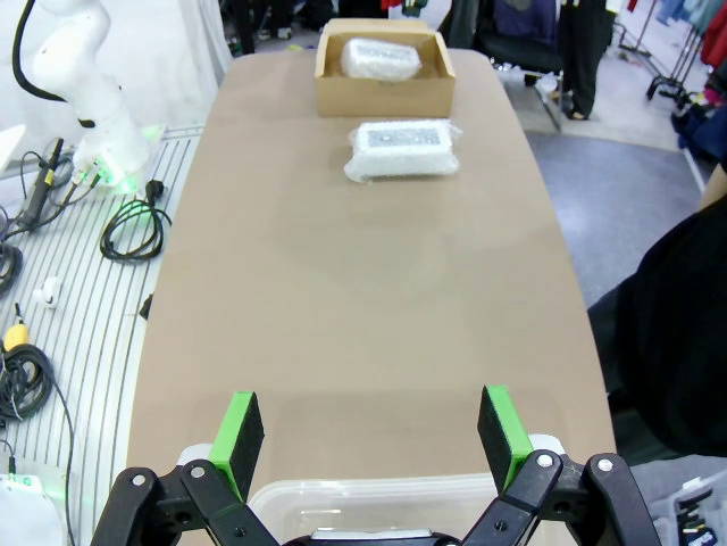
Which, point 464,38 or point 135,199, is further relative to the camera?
point 464,38

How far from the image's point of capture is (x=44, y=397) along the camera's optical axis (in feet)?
1.843

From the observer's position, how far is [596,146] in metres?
2.074

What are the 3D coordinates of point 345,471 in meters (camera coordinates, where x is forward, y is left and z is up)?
(0.416, 0.019, -0.204)

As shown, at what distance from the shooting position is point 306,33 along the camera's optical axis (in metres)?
2.582

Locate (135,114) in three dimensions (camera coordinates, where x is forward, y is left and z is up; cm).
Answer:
(177.7, 117.0, 86.2)

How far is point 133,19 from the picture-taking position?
1.347 meters

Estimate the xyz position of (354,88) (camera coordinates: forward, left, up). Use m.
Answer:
(0.658, 0.015, 0.333)

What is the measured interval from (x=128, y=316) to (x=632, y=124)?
116.86 inches

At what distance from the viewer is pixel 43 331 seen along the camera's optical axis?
25.11 inches

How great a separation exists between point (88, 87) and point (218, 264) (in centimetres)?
48.4

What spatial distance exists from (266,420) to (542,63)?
2.178 meters

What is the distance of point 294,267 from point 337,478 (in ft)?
0.905

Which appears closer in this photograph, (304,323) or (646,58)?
(304,323)

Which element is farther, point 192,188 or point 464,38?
point 464,38

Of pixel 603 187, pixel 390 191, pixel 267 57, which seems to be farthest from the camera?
pixel 603 187

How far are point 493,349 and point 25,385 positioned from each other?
0.784m

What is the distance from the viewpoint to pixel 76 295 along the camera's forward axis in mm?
680

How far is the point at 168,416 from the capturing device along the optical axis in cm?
44.3

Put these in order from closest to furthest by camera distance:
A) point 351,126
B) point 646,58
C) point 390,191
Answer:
point 390,191 < point 351,126 < point 646,58

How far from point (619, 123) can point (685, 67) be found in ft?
4.912

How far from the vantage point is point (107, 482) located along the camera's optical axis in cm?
50.9

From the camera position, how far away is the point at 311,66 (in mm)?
811
